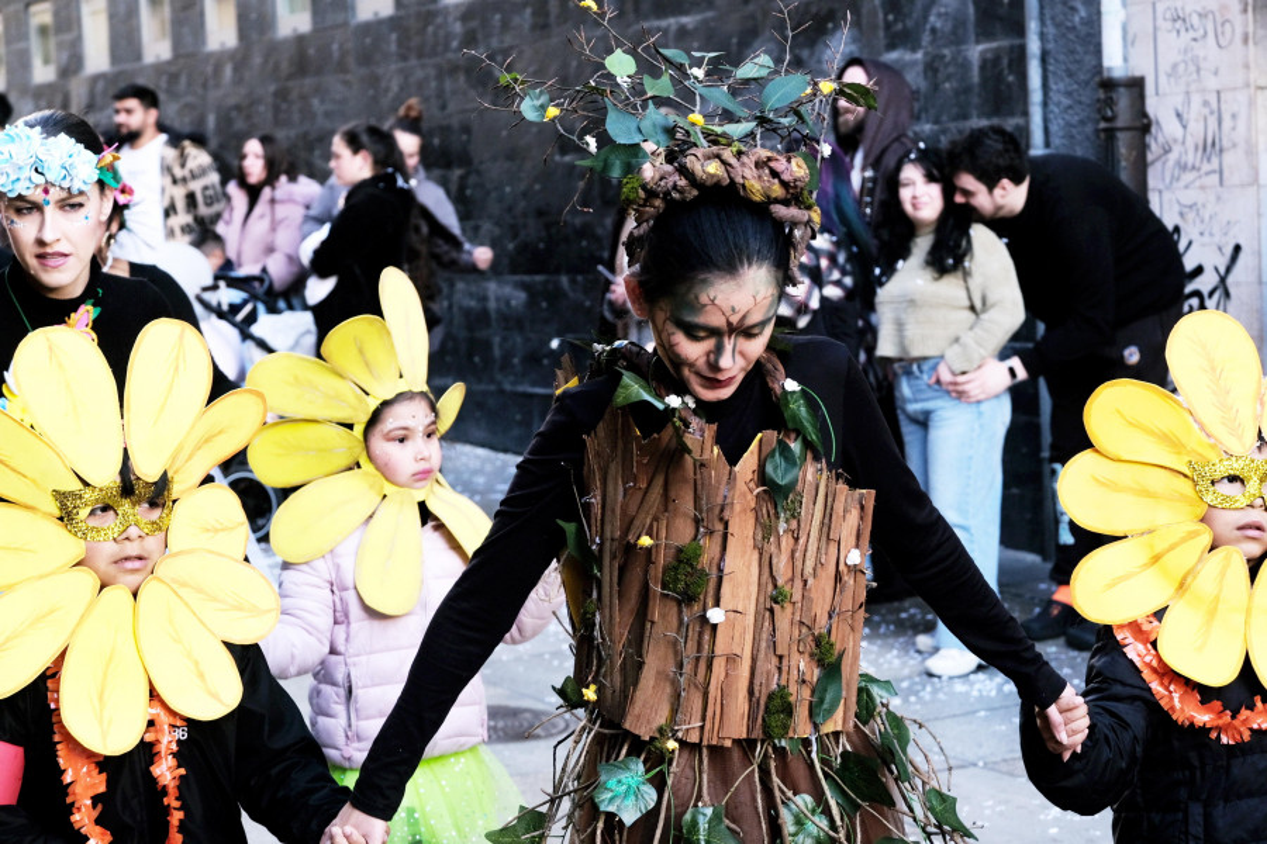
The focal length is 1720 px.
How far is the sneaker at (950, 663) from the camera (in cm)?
602.7
